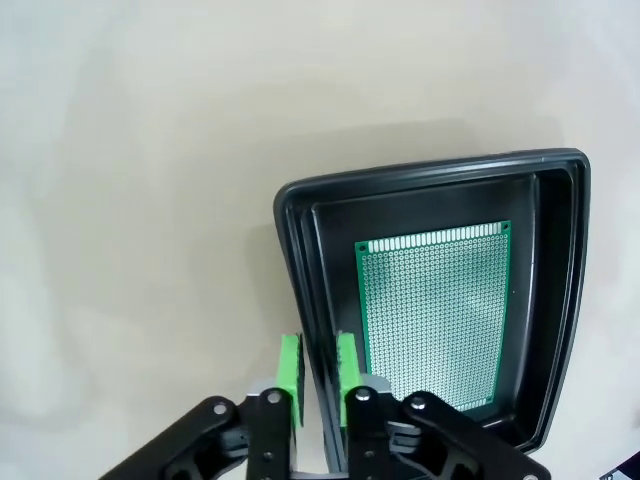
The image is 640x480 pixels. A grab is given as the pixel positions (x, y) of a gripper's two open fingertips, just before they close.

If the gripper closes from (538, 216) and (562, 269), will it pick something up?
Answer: No

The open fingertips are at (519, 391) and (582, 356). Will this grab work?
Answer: No

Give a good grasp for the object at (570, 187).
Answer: [[438, 110], [449, 215]]

